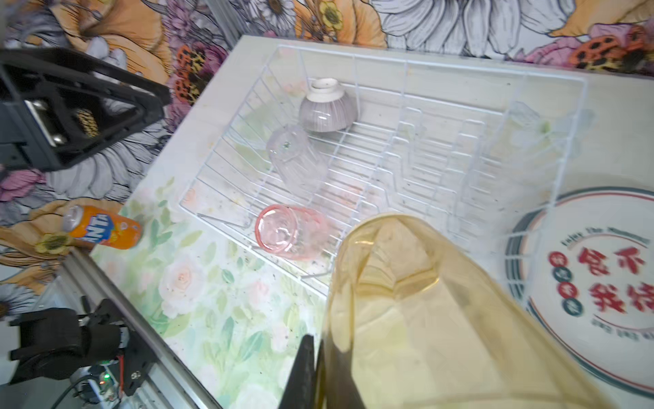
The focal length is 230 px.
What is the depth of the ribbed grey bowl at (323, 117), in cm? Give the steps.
Real span ~ 10.8 cm
Edges: (299, 116), (356, 110)
Apparent span = sqrt((356 - 299)**2 + (116 - 110)**2) = 57 px
Depth = focal length * real span / apparent span = 230 * 10.8 / 57 = 43.6 cm
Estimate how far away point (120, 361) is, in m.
0.420
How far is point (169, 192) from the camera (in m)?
0.551
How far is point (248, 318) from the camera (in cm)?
38.9
